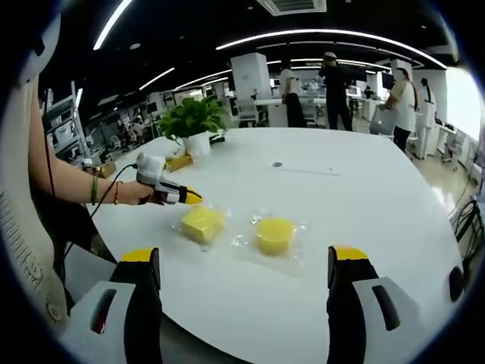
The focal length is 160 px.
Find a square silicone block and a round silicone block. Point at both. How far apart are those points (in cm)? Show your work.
Square silicone block: at (202, 222), depth ≈ 35.9 cm
Round silicone block: at (274, 233), depth ≈ 30.3 cm
Offset in the image plane ≈ 15.9 cm
Depth offset = 35.9 - 30.3 = 5.6 cm
Total distance = √(offset in the image plane² + depth offset²) = √(15.9² + 5.6²) = 16.9 cm
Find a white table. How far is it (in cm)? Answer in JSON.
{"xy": [364, 220], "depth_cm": 31.0}
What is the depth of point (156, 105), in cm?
478.1
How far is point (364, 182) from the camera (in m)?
0.431
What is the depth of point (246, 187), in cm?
52.9
